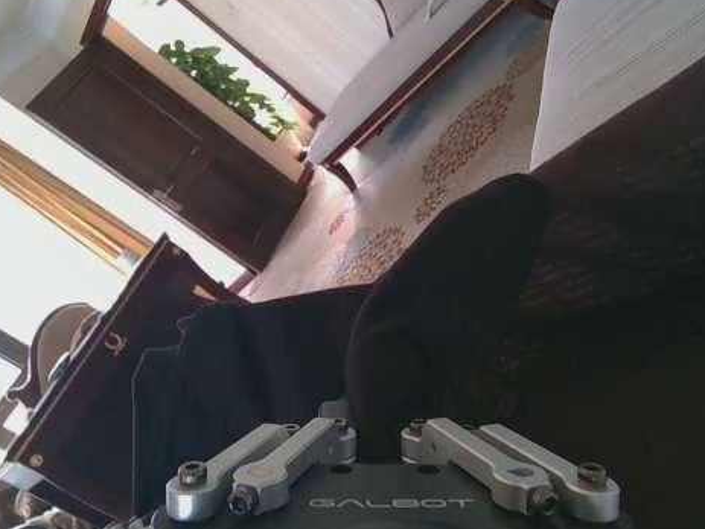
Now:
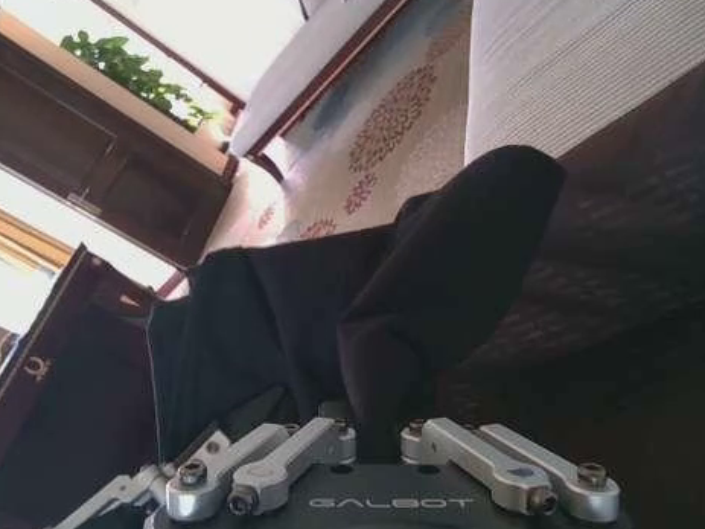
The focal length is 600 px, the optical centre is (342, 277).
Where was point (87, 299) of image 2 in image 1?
[165, 286]
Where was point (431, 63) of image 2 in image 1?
[510, 82]
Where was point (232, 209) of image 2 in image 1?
[304, 215]
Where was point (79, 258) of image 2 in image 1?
[161, 246]
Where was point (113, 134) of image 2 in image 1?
[199, 138]
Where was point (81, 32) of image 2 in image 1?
[178, 41]
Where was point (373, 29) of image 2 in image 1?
[455, 47]
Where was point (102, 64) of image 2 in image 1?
[195, 72]
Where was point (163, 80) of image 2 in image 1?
[249, 89]
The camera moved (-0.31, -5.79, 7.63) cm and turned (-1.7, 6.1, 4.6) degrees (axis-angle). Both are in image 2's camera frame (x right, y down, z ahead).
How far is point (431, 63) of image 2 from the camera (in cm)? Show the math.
Match in image 1: (510, 82)
Lens distortion: small
Without the rotation = (510, 82) rotated by (1.7, -6.1, -4.6) degrees = (428, 57)
Shift in y = 57 − 63 = -6 px, too small to triangulate
Estimated depth ≈ 256.8 cm
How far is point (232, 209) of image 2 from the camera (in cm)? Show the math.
Match in image 1: (304, 215)
Lens distortion: small
Without the rotation = (304, 215) rotated by (1.7, -6.1, -4.6) degrees = (233, 202)
Shift in y = 202 − 209 = -7 px, too small to triangulate
Estimated depth ≈ 430.7 cm
